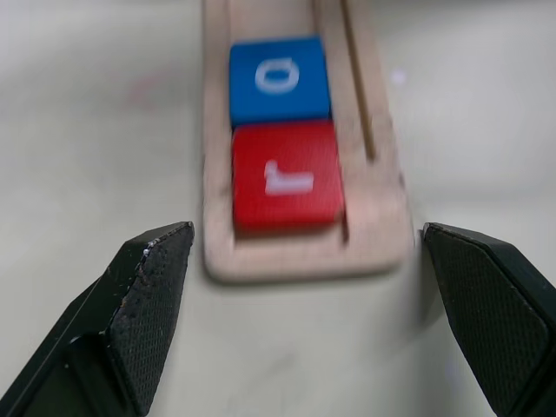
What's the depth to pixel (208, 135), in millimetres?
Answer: 117 millimetres
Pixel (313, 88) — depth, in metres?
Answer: 0.117 metres
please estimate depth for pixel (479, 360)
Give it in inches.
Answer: 2.9 inches
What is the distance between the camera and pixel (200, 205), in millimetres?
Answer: 114 millimetres
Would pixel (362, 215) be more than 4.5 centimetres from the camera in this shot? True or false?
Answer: True
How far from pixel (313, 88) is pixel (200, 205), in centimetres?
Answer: 5.5 centimetres
